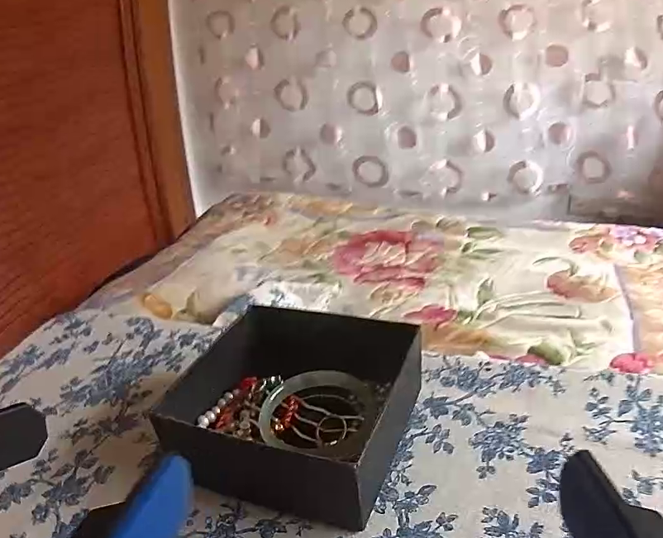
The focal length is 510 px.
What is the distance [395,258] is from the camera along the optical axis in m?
1.222

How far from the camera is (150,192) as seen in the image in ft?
4.603

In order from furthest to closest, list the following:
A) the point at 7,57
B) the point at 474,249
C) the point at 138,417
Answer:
the point at 474,249 > the point at 7,57 > the point at 138,417

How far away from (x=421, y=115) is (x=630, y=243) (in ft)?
3.582

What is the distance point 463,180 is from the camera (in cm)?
207.7

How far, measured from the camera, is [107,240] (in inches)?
49.10

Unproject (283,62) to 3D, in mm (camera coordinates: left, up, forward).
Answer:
(217, 901, 2087)

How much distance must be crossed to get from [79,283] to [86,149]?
0.329m

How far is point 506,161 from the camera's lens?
1.982m

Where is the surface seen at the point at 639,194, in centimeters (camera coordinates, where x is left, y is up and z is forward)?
(-124.5, 33.5, 179.8)

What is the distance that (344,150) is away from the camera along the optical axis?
218.1 centimetres

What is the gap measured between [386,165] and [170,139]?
1.004 m

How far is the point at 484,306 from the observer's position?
992 millimetres

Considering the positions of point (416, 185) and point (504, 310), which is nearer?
point (504, 310)

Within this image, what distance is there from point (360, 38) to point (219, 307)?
1.410 m

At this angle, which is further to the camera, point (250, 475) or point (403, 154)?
point (403, 154)

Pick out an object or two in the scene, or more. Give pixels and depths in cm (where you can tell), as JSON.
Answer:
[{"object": "wooden wardrobe", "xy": [5, 96], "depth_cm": 88.1}, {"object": "bangle", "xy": [323, 397]}]

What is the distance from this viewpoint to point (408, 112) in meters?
2.026
